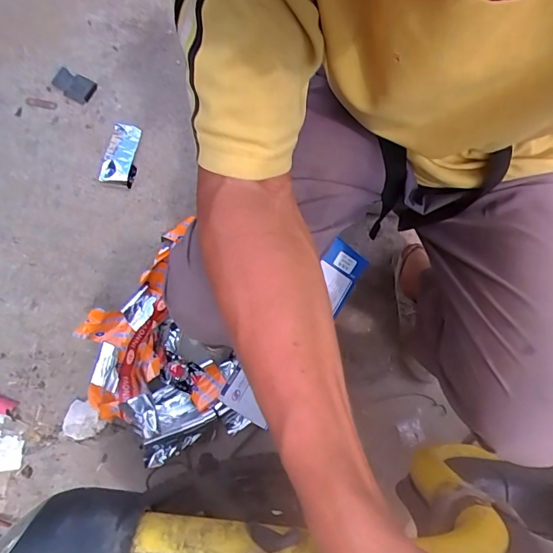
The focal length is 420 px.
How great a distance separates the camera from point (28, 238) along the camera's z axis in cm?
85.1

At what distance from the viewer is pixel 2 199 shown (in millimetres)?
875

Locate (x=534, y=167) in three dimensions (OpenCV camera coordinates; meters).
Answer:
(0.296, -0.125, 0.485)

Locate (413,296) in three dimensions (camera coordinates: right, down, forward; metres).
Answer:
(0.249, 0.036, 0.773)

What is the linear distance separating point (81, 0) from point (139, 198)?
0.490 metres

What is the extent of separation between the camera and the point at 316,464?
0.742 feet

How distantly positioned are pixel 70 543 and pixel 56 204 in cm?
77.1

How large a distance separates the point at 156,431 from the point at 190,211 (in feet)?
1.412

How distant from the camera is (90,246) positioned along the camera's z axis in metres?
0.862

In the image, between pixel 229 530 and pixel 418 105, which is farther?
pixel 418 105

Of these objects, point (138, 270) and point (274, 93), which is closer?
point (274, 93)

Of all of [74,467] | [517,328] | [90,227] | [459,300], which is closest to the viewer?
[517,328]

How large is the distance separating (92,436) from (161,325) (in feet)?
0.764

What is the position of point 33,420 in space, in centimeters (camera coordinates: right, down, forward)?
(-45.3, 26.8, 79.0)

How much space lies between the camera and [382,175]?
521 millimetres

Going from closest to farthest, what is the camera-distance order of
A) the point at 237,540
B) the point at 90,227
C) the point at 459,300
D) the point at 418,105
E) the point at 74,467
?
1. the point at 237,540
2. the point at 418,105
3. the point at 459,300
4. the point at 74,467
5. the point at 90,227

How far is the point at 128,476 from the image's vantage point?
768mm

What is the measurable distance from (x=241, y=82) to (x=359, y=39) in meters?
0.098

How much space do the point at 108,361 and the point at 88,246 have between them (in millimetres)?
257

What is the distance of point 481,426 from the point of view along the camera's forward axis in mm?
447

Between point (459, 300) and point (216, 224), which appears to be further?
point (459, 300)

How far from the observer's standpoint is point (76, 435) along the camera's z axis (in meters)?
0.764

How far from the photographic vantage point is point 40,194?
2.886ft
